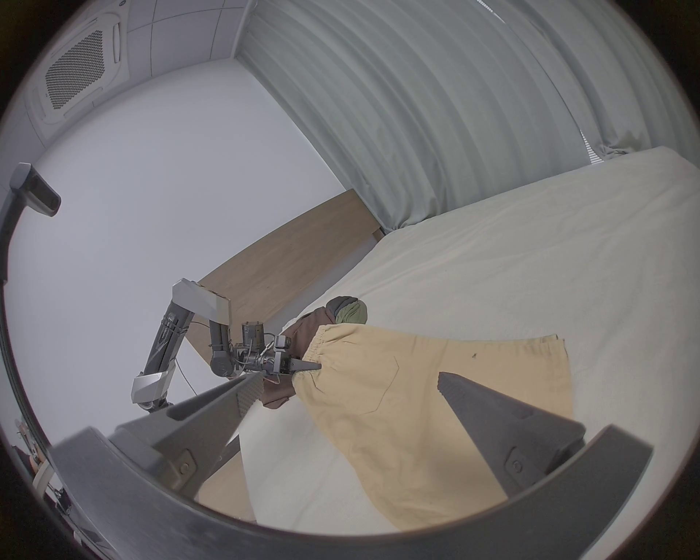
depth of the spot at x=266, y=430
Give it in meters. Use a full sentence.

The spot at x=266, y=430 lies at roughly 0.372 meters from the camera.

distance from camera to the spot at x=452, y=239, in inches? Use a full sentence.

The distance from the camera to the spot at x=452, y=239 is 26.9 inches.

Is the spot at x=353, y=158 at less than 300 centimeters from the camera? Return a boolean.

True

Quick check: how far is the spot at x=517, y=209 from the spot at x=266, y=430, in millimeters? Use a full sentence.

The 3D distance between the spot at x=517, y=209 and the spot at x=266, y=430 comes to 1076 millimeters.

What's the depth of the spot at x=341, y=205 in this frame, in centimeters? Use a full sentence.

The distance between the lens and the spot at x=341, y=205 is 135.6 centimeters.

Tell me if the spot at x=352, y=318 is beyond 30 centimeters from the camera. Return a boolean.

True

